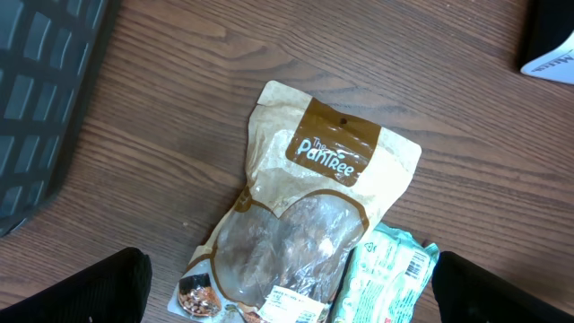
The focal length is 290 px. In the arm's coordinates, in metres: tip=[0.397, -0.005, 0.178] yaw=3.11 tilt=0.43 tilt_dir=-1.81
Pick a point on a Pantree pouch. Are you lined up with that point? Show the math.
Pantree pouch: at (329, 164)
Going straight down, the gripper lands at: (269, 196)
Offset right in the image ≈ 0.051 m
Offset up in the image ≈ 0.027 m
Image right, in the arm's axes = (cos(yaw), sin(yaw)) = (cos(3.11), sin(3.11)) = (-1.000, 0.032)
Image up, in the arm's axes = (-sin(yaw), cos(yaw)) = (-0.032, -1.000)
Move = offset right × image right + offset up × image up = 0.051 × (-1.000, 0.032) + 0.027 × (-0.032, -1.000) = (-0.052, -0.025) m
Goal = tip + move = (0.397, -0.005) + (-0.052, -0.025) = (0.345, -0.030) m
Length of the move = √((-0.052)² + (-0.025)²) = 0.058 m
Lined up (within 0.02 m)? 0.058 ≥ 0.02, so no
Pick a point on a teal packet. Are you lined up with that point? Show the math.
Teal packet: at (391, 265)
Going straight down, the gripper lands at: (269, 196)
Offset right in the image ≈ 0.114 m
Offset up in the image ≈ -0.067 m
Image right, in the arm's axes = (cos(yaw), sin(yaw)) = (cos(3.11), sin(3.11)) = (-1.000, 0.032)
Image up, in the arm's axes = (-sin(yaw), cos(yaw)) = (-0.032, -1.000)
Move = offset right × image right + offset up × image up = 0.114 × (-1.000, 0.032) + (-0.067) × (-0.032, -1.000) = (-0.112, 0.071) m
Goal = tip + move = (0.397, -0.005) + (-0.112, 0.071) = (0.285, 0.066) m
Length of the move = √((-0.112)² + 0.071²) = 0.133 m
Lined up (within 0.02 m)? 0.133 ≥ 0.02, so no
